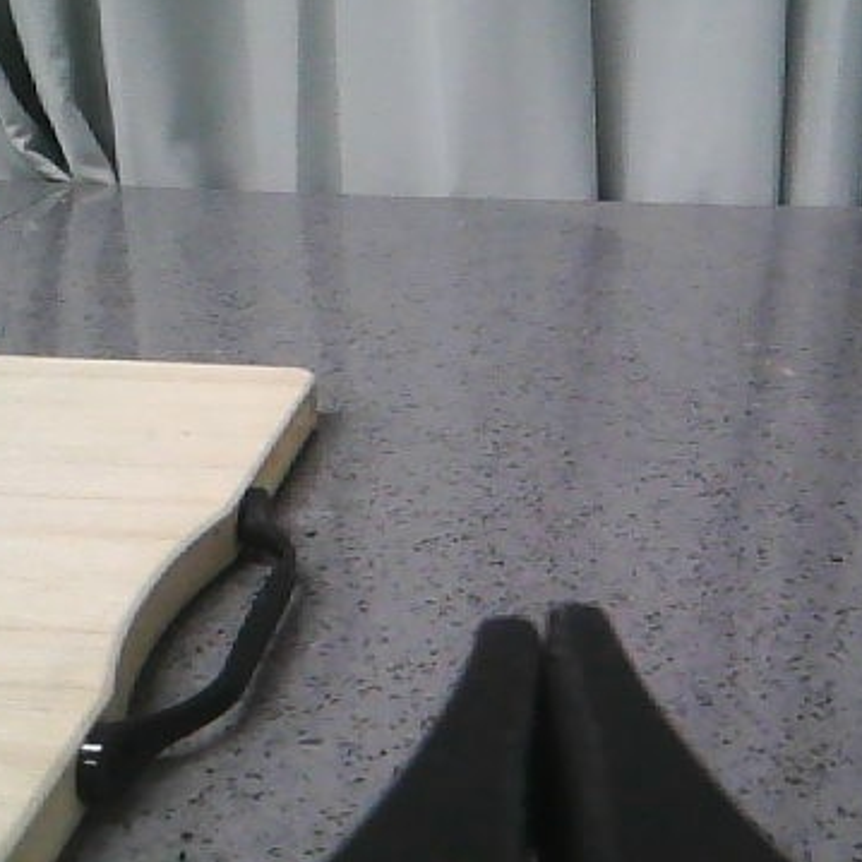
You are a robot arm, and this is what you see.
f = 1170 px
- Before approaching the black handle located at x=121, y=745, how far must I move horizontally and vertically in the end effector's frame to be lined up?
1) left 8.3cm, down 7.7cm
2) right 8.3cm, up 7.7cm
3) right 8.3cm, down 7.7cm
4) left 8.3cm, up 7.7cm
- 1) left 8.3cm, down 7.7cm
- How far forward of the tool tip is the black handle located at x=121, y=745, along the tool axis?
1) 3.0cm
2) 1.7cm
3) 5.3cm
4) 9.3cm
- 4) 9.3cm
